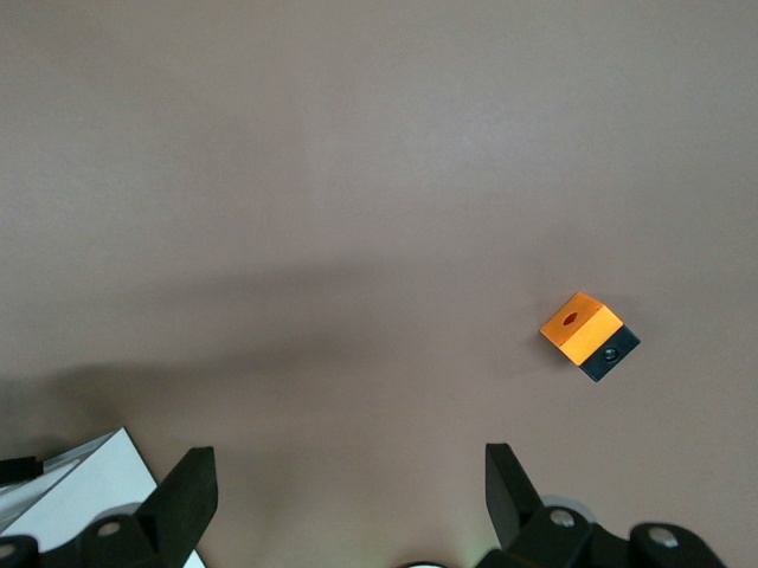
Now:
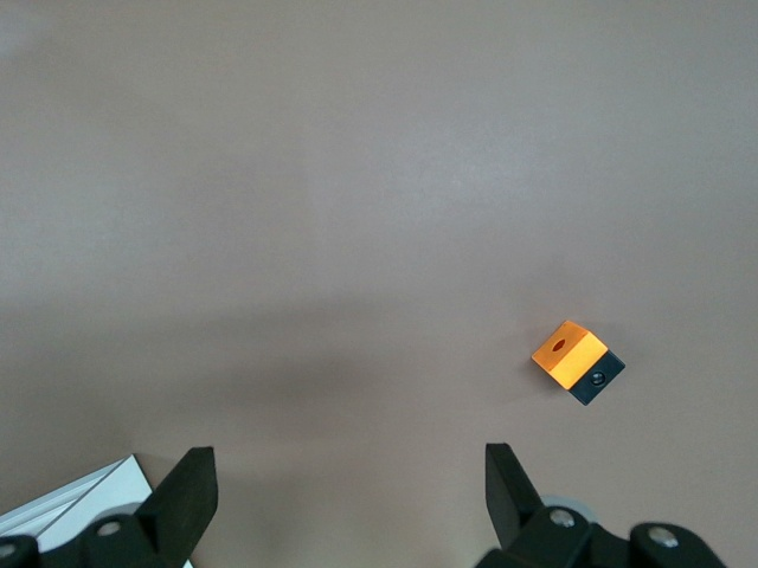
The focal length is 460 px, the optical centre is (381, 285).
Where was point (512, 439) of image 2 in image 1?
[517, 418]
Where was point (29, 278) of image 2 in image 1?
[6, 242]
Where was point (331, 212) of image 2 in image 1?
[329, 173]
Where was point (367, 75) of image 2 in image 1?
[370, 19]
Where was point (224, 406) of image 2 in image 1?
[217, 378]
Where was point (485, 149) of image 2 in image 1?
[497, 105]
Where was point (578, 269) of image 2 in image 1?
[594, 238]
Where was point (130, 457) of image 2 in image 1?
[121, 429]
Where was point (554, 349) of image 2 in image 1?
[565, 323]
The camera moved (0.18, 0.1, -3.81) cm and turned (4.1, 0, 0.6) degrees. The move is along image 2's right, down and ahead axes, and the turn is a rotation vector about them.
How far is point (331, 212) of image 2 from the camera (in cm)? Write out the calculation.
In image 1: (329, 173)
Lens distortion: small
Corrected for the turn = (329, 173) rotated by (-4.1, 0, -0.6) degrees = (329, 208)
Parallax in y = 208 - 212 = -4 px, too small to triangulate
Estimated depth ≈ 61.0 cm
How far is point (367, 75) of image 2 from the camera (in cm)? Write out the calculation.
In image 1: (370, 19)
Lens distortion: small
Corrected for the turn = (370, 19) rotated by (-4.1, 0, -0.6) degrees = (368, 61)
Parallax in y = 61 - 75 = -14 px
Pixels from centre = 61 - 285 = -224 px
Depth = (focal length × move down - pixels from centre × move ahead) / parallax = (460 × 0.1 - (-224) × (-3.81)) / (-14) = (46 - 853.44) / (-14) = -807.44 / (-14) = 57.7 cm
